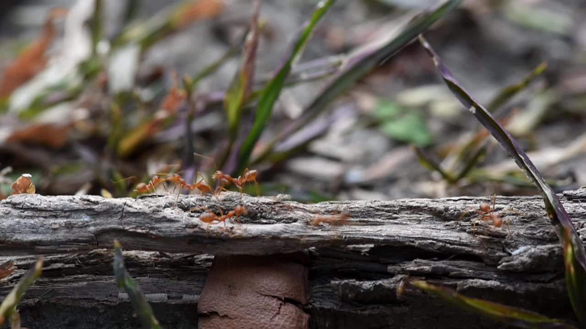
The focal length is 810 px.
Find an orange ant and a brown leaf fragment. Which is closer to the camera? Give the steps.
Orange ant: pixel (190, 187), depth ≈ 14.1 cm
Brown leaf fragment: pixel (43, 135), depth ≈ 19.8 cm
Compare the depths: 14.1 < 19.8
Answer: orange ant
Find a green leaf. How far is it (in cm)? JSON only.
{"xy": [514, 88], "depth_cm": 16.7}
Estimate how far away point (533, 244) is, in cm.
12.7
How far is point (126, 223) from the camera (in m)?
0.127
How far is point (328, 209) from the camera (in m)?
0.132
